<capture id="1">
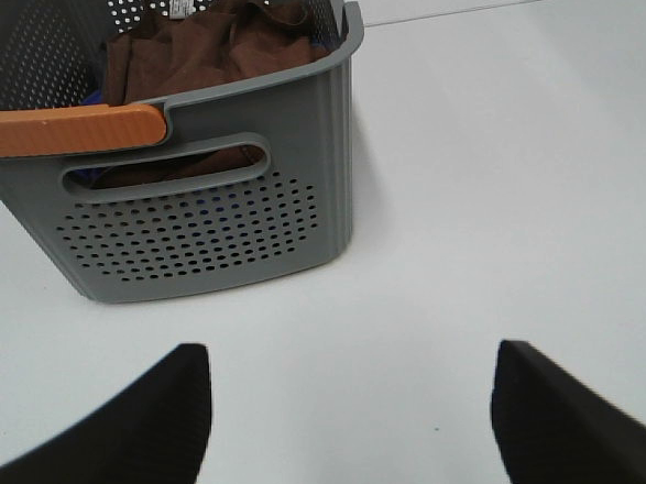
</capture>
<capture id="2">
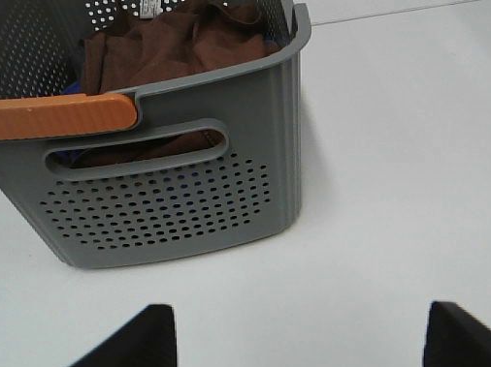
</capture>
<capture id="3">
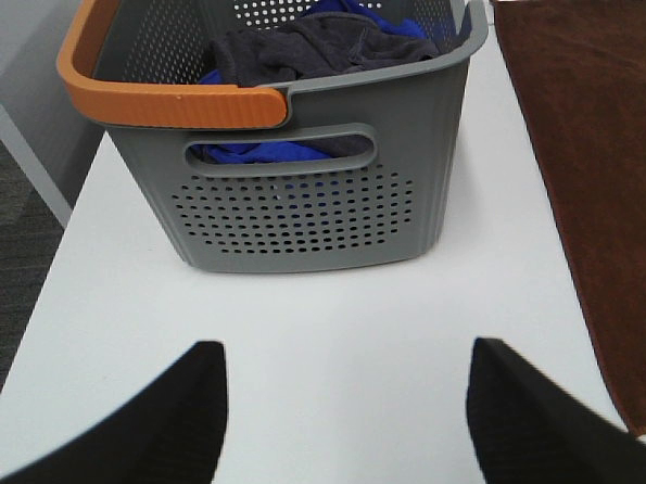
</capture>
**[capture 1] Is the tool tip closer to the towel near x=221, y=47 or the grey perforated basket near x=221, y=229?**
The grey perforated basket.

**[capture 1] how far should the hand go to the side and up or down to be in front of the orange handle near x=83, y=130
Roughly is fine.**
Left 14 cm / up 2 cm.

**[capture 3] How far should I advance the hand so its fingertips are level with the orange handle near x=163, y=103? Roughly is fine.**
21 cm.

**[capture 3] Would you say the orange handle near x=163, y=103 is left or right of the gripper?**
Left.

